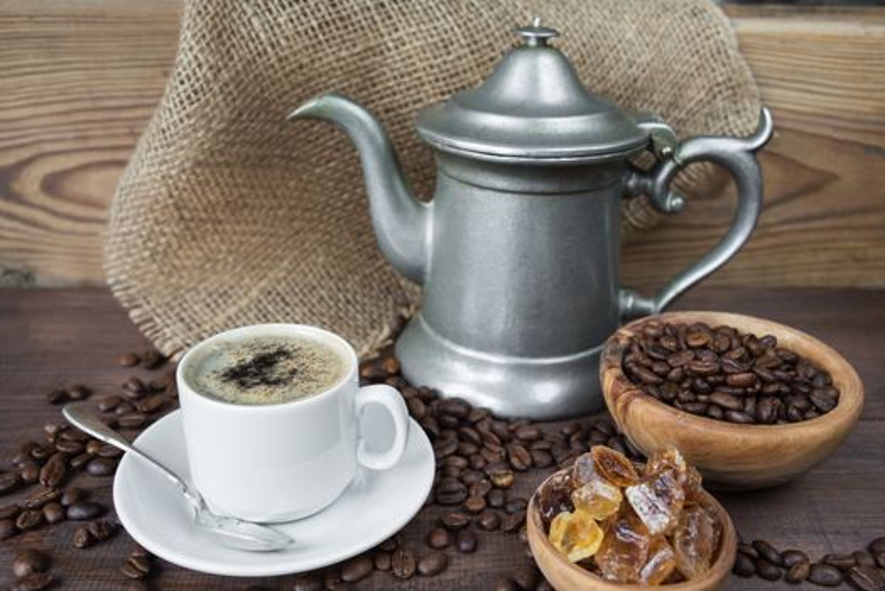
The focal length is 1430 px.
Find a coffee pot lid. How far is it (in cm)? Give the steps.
Position in the image: (532, 112)
Edge pixels: (421, 110), (647, 134)
Apparent size = sqrt((647 - 421)**2 + (134 - 110)**2) = 227 px
Actual size ~ 10.6 cm
Distance = focal length * actual size / apparent size = 1430 * 10.6 / 227 = 66.8 cm
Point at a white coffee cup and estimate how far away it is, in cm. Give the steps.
Position in the image: (282, 438)
Edge pixels: (188, 451), (407, 421)
Apparent size = sqrt((407 - 188)**2 + (451 - 421)**2) = 221 px
Actual size ~ 9.2 cm
Distance = focal length * actual size / apparent size = 1430 * 9.2 / 221 = 59.5 cm
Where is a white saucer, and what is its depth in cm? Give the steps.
Position in the image: (309, 536)
Edge pixels: (117, 512), (421, 505)
Apparent size = sqrt((421 - 117)**2 + (512 - 505)**2) = 304 px
Actual size ~ 12.8 cm
Distance = focal length * actual size / apparent size = 1430 * 12.8 / 304 = 60.2 cm
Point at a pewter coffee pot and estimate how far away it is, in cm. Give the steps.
Position in the image: (531, 227)
Edge pixels: (426, 382), (608, 102)
Apparent size = sqrt((608 - 426)**2 + (382 - 102)**2) = 334 px
Actual size ~ 16.2 cm
Distance = focal length * actual size / apparent size = 1430 * 16.2 / 334 = 69.4 cm
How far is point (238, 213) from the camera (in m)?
0.79
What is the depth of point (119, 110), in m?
0.82
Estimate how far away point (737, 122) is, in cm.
80.4
